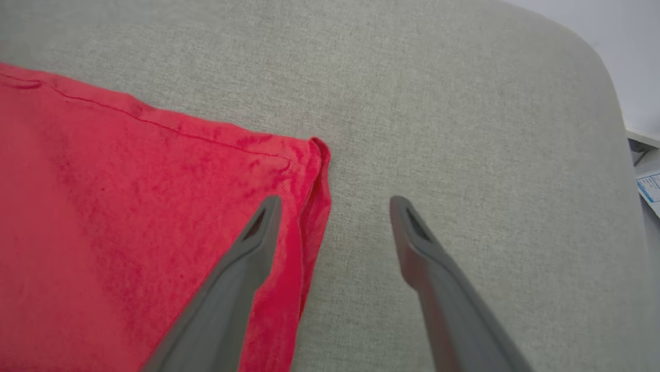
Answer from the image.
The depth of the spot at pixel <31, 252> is 14.7 centimetres.
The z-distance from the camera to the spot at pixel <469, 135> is 21.2 centimetres.
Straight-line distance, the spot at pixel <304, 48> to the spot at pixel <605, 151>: 27.9 centimetres.
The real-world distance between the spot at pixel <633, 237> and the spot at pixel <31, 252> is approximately 42.7 centimetres.
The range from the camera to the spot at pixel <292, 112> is 19.4 centimetres.
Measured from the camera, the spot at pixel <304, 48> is 21.5 centimetres away.
